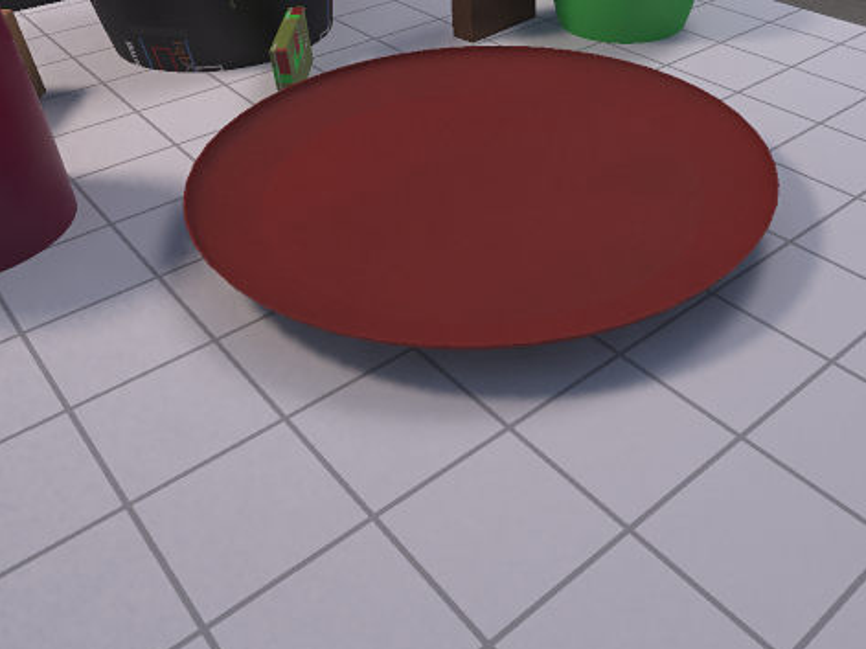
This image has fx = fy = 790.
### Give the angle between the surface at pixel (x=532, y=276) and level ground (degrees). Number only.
0

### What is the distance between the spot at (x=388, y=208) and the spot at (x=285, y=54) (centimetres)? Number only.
13.1

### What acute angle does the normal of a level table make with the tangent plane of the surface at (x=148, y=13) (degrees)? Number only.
5

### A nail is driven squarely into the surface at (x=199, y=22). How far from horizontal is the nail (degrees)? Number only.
6

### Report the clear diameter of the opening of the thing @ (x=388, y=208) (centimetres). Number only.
25.3

